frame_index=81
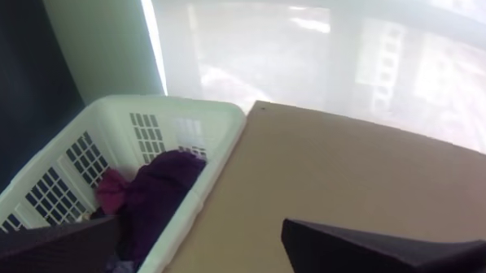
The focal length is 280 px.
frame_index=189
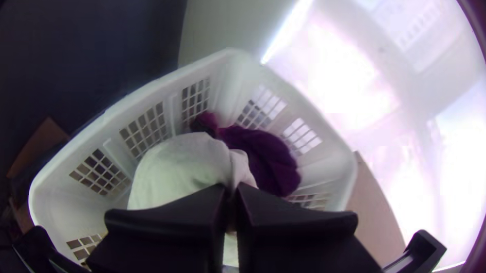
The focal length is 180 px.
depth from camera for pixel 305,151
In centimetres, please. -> about 42.6 centimetres
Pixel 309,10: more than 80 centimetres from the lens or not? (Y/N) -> N
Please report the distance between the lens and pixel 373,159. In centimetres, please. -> about 55.8 centimetres
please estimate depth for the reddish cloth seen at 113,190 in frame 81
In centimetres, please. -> about 63.9 centimetres
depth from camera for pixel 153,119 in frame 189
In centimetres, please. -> about 32.1 centimetres
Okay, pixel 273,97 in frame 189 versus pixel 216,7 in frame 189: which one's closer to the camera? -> pixel 273,97 in frame 189
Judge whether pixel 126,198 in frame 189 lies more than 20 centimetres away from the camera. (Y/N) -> Y
